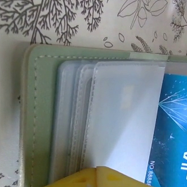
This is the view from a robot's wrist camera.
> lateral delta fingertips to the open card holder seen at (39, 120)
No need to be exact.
left: 2 centimeters
